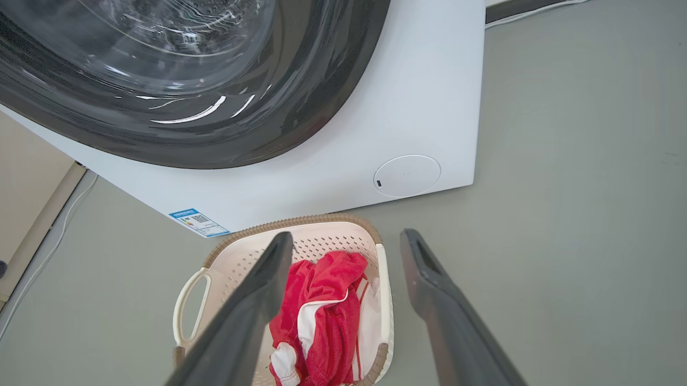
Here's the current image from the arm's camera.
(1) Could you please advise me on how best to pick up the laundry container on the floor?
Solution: Lift it by its handles.
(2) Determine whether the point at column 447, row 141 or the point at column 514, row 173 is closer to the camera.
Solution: The point at column 447, row 141.
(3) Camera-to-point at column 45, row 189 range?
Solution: Approx. 110.8 cm.
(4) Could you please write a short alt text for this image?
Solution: Gripper over a basket of red and white laundry beside a washing machine.
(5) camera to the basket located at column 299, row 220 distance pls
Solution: Approx. 40.6 cm.
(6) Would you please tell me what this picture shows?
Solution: A robot gripper is held above a basket containing red and white clothing, on a grey floor in front of a white front-loading washing machine.
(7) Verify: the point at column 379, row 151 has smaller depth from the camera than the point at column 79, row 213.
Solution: Yes.
